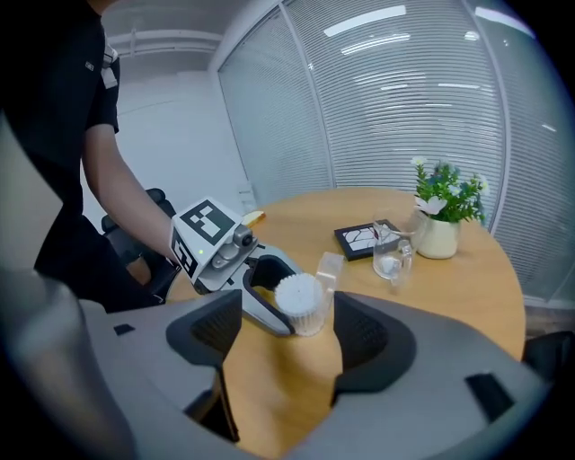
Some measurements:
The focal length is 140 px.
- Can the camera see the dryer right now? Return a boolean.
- False
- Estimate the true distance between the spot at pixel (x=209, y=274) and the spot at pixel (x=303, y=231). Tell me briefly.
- About 31.8 cm, straight-line.
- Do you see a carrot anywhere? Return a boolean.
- False
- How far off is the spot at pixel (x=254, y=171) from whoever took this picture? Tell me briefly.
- The camera is 148.1 cm from the spot at pixel (x=254, y=171).
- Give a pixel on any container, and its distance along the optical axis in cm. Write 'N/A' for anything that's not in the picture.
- (x=300, y=301), 13.4 cm
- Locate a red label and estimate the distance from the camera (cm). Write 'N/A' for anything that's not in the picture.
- N/A
